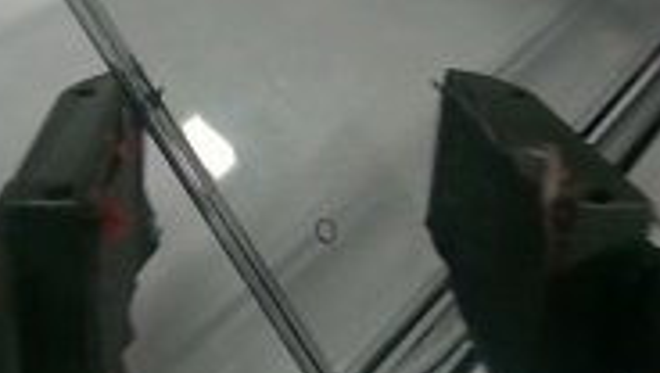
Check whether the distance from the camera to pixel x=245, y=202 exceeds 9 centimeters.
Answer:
Yes
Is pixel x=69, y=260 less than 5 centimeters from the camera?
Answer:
No
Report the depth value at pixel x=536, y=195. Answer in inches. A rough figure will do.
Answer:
3 inches
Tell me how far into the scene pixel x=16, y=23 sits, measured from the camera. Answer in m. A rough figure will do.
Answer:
0.15 meters
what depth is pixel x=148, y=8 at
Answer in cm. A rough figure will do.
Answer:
16 centimeters
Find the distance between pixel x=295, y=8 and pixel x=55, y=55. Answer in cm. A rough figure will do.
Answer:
6 centimeters
